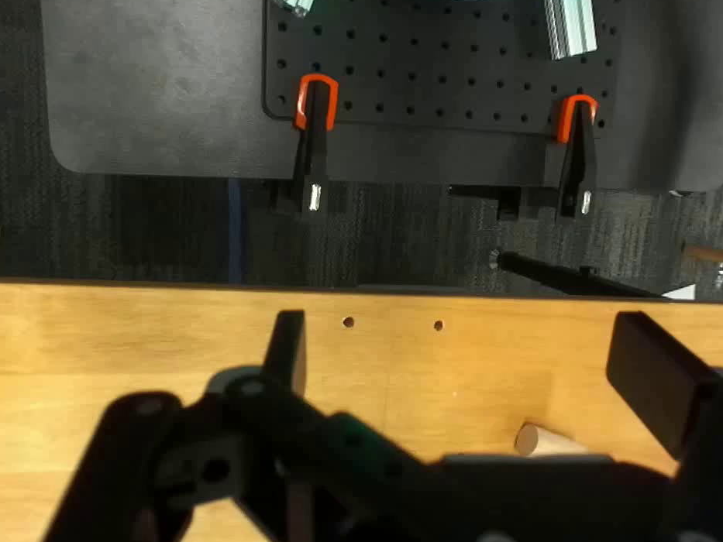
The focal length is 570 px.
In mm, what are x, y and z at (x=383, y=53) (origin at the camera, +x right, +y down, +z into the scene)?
(18, -172, 449)

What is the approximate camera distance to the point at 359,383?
18.82 inches

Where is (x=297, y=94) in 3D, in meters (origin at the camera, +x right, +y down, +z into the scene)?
(-0.050, -0.138, 0.444)

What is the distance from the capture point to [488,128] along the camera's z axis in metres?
0.483

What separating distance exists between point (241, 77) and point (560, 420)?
41.8 centimetres

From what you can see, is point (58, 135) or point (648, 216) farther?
point (648, 216)

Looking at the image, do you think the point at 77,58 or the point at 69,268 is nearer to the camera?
the point at 77,58

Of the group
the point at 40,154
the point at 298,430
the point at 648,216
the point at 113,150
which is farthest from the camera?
the point at 648,216

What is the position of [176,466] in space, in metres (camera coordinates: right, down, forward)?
(-0.033, 0.035, 0.102)

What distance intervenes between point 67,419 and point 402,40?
385 millimetres

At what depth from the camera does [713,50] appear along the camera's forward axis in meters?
0.532

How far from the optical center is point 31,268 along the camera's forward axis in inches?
48.92

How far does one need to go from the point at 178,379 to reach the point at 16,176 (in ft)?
3.354

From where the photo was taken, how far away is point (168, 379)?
17.01 inches

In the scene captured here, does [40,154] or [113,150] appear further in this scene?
[40,154]

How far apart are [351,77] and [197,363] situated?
25.3cm

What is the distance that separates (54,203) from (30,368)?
963mm

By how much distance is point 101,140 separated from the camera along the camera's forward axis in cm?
43.3

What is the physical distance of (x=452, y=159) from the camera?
0.494 metres

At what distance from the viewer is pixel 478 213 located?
4.844 feet

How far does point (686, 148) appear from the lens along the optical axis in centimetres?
54.3

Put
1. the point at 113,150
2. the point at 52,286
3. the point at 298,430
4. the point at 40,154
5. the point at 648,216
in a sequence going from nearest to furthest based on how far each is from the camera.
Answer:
the point at 298,430 → the point at 52,286 → the point at 113,150 → the point at 40,154 → the point at 648,216

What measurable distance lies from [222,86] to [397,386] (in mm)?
285
